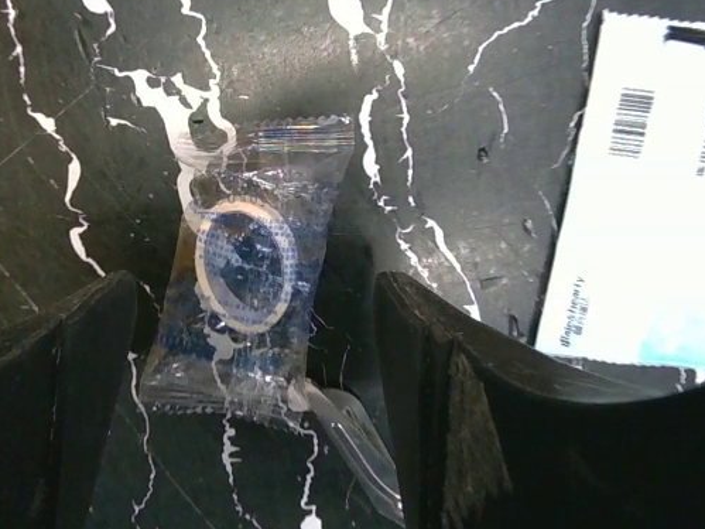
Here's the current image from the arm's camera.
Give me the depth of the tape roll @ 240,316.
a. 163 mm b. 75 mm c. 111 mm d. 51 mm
a. 163 mm

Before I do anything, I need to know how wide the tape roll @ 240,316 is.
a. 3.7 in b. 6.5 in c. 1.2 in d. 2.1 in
c. 1.2 in

